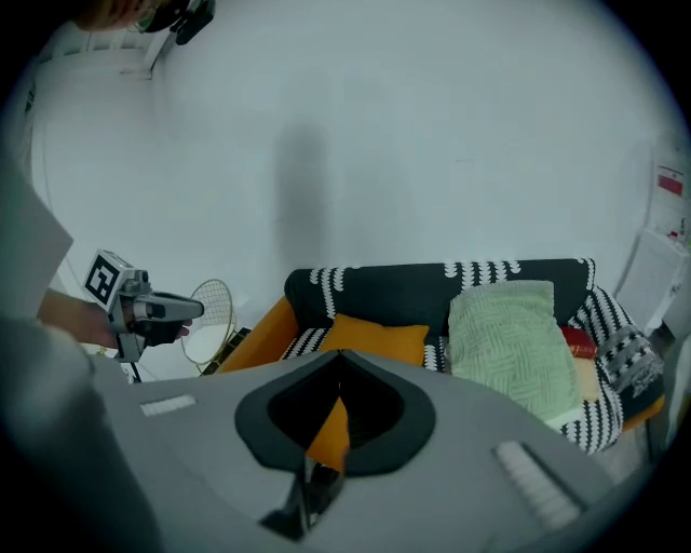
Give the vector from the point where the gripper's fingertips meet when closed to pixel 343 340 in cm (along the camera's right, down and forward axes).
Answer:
(1.1, 22.1, 54.7)

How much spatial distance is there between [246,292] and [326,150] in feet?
3.833

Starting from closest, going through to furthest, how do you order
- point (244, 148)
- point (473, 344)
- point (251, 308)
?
point (473, 344)
point (244, 148)
point (251, 308)

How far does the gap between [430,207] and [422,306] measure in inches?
16.98

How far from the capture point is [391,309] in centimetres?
76.3

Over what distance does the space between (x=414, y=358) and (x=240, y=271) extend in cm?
124.8

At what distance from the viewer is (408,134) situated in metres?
0.454

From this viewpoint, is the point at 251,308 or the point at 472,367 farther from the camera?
the point at 251,308

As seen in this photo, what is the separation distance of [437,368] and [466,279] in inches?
16.19

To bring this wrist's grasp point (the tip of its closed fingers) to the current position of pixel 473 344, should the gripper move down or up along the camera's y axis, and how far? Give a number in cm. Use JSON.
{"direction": "down", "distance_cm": 18.5}

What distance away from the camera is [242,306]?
135.1cm

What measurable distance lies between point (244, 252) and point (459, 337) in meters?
1.284

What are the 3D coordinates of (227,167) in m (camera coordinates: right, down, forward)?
(-0.671, -0.625, 0.726)

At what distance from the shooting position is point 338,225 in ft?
2.427

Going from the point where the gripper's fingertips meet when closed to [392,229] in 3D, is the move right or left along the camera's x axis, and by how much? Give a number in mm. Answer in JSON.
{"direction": "right", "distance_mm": 222}

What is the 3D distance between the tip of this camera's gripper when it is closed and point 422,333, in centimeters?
66.1

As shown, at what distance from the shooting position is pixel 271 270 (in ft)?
3.310

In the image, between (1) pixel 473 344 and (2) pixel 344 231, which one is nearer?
(1) pixel 473 344

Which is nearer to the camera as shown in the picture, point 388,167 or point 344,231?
point 388,167

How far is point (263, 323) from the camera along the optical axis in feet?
2.637

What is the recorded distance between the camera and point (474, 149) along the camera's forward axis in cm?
39.8

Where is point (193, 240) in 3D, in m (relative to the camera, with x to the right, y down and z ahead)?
(-1.364, -0.322, 1.166)

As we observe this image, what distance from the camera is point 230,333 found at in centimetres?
95.0

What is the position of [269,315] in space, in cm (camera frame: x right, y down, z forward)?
(-41.4, 22.9, 85.9)

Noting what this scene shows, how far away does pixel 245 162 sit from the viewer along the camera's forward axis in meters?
0.684

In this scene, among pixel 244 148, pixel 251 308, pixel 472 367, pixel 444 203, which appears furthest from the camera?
pixel 251 308

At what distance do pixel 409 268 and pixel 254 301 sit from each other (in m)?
1.192
